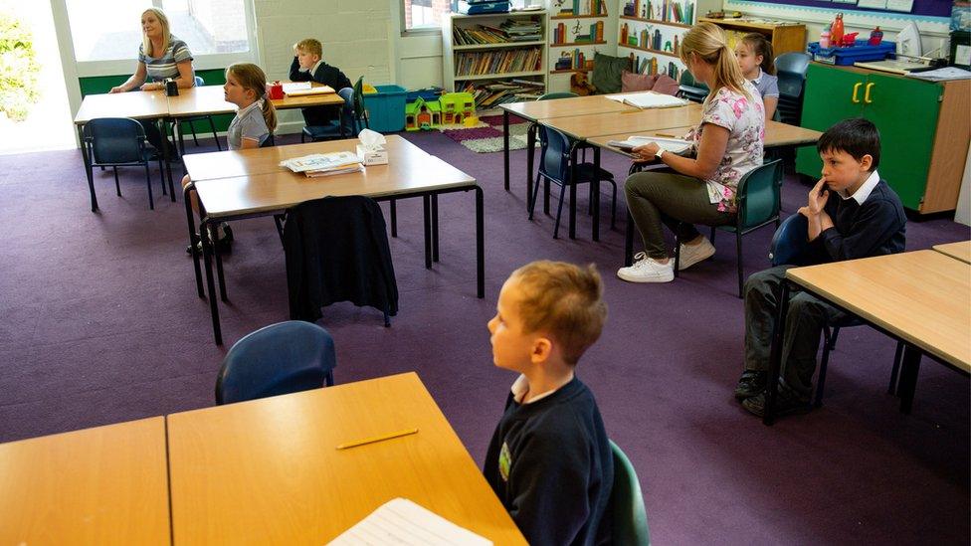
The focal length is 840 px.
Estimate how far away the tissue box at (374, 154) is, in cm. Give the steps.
Edges: (357, 154), (388, 159)
Real size ~ 16.0 cm
Size in the image = sqrt((388 - 357)**2 + (159 - 154)**2) = 31 px
Depth = focal length * real size / size in the image = 840 * 16.0 / 31 = 433.5 cm
